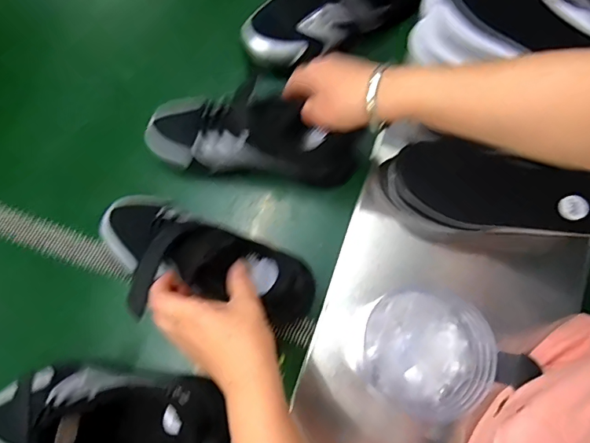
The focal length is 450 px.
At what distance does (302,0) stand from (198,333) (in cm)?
37.2

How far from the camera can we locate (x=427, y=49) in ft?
1.558

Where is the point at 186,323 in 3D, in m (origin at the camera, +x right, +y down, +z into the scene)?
(-0.084, 0.079, 0.347)

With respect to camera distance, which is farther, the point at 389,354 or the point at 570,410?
the point at 389,354

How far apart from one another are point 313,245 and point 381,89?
0.186 meters

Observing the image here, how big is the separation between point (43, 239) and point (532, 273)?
536mm

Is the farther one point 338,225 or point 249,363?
point 338,225

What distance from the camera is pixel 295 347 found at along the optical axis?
1.517 ft

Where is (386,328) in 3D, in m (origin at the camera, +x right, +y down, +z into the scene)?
(0.084, 0.098, 0.411)

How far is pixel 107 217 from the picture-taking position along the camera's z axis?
0.449 m

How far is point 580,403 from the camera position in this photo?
0.744ft

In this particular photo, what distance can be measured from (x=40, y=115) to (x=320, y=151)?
0.325 meters

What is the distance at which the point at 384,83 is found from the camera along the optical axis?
13.75 inches

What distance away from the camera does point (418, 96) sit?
0.334 metres

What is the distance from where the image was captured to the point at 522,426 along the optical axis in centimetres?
26.4

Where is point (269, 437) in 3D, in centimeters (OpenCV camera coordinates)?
(-1.7, 14.3, 29.7)

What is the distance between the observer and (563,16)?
1.429 ft

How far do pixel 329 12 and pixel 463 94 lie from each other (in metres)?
0.239

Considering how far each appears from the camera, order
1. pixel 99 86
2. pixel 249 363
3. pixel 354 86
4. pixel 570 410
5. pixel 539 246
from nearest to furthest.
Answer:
pixel 570 410 → pixel 249 363 → pixel 354 86 → pixel 539 246 → pixel 99 86

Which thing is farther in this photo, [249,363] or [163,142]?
[163,142]

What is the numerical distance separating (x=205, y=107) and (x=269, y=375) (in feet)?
0.958

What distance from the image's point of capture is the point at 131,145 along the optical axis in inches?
20.63

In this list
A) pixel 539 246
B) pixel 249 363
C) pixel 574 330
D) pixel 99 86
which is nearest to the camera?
pixel 249 363
